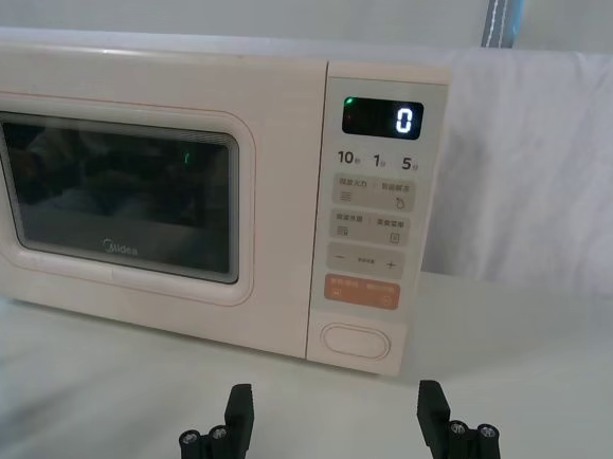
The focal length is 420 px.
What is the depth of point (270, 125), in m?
0.298
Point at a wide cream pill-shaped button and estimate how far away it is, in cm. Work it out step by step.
Position in the image: (356, 341)
Opposite edges: (320, 334), (389, 347)
Apparent size = sqrt((389 - 320)^2 + (347 - 334)^2) = 70 px
True size: about 5.8 cm
Depth = focal length * true size / apparent size = 420 * 5.8 / 70 = 34.8 cm
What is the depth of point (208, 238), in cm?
35.0
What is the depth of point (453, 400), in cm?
35.3
